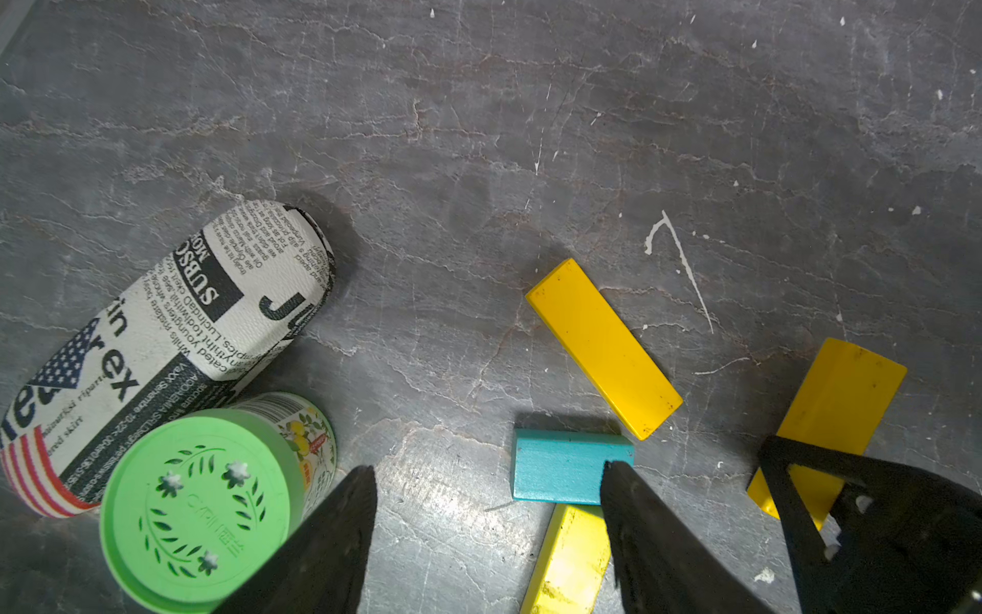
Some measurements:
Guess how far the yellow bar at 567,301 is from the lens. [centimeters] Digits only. 17.8
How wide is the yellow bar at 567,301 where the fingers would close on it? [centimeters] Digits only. 3.1
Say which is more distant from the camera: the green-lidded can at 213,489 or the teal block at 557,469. teal block
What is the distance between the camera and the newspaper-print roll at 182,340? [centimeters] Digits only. 14.2
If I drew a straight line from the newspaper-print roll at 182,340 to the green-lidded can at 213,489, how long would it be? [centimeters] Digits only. 5.7
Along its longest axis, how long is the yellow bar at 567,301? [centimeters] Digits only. 9.2
